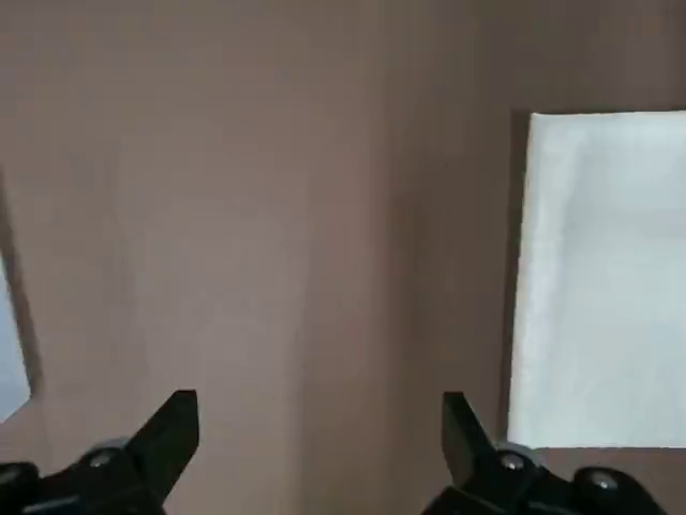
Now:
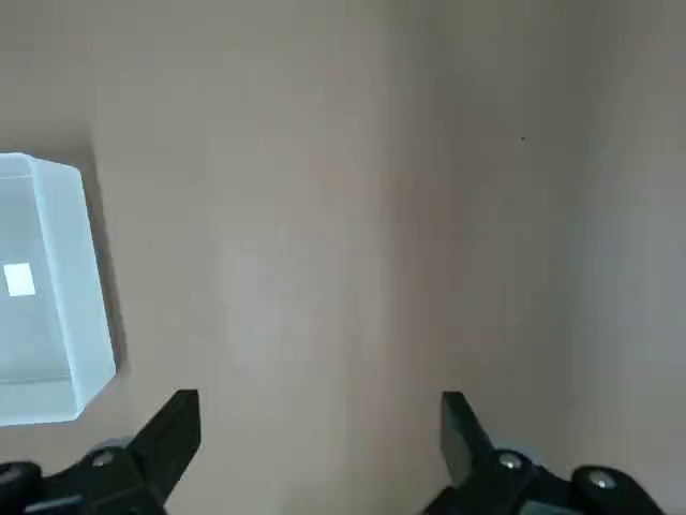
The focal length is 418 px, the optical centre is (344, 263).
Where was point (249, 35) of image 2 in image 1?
[165, 46]
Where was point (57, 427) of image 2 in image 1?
out of view
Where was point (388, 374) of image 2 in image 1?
[317, 398]
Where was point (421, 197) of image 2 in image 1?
[349, 216]
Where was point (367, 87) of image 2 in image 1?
[290, 102]
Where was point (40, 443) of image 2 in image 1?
out of view
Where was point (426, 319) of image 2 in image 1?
[355, 341]
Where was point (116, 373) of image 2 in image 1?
[30, 398]
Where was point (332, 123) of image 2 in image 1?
[255, 139]
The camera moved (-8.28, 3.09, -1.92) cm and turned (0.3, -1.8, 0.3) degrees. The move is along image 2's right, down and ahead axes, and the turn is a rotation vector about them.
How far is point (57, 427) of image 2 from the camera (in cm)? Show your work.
Match in image 1: out of view, so can't triangulate
Estimated depth ≈ 62.1 cm
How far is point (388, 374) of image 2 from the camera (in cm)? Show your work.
Match in image 1: (317, 398)
Lens distortion: small
With the camera's turn undone = (317, 398) rotated by (-0.3, 1.8, -0.3) degrees = (331, 400)
Parallax in x = 331 - 388 = -57 px
Pixels from centre = 331 - 344 = -13 px
Depth = (focal length * move right - pixels from centre * move ahead) / parallax = (418 * (-8.28) - (-13) * (-1.92)) / (-57) = (-3461.04 - 24.96) / (-57) = -3486 / (-57) = 61.2 cm
